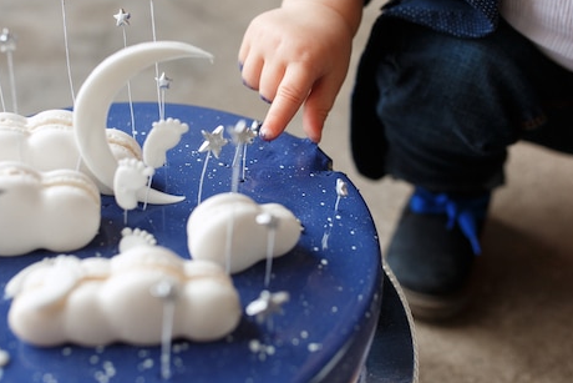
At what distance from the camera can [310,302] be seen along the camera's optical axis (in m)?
0.52

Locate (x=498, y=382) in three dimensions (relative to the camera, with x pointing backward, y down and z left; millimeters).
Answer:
(-835, 175, -195)

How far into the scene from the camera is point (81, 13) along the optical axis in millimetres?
1330

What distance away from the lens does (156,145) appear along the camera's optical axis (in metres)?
0.59

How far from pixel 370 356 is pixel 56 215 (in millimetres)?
252

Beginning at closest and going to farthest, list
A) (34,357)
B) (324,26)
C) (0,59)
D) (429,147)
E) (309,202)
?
(34,357), (309,202), (324,26), (429,147), (0,59)

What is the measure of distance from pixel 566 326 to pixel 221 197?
1.63 ft

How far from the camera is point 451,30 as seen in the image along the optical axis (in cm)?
82

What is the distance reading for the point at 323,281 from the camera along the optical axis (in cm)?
53

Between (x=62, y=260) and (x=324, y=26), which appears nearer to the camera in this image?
(x=62, y=260)

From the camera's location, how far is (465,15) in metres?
0.81

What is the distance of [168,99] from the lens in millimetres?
1156

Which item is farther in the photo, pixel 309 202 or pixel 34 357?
pixel 309 202

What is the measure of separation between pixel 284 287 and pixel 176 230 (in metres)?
0.08

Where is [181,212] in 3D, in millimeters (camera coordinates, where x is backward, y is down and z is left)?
(-581, 14, 68)

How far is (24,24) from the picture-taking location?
1299 millimetres

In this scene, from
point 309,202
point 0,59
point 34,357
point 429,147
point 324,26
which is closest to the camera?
point 34,357

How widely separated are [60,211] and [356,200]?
0.20 meters

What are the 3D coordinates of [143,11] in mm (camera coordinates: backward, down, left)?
(-1336, -268, 213)

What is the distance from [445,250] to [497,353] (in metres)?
0.12

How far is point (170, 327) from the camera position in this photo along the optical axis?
0.47 metres

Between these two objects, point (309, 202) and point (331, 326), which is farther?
point (309, 202)

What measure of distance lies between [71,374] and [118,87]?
188 millimetres
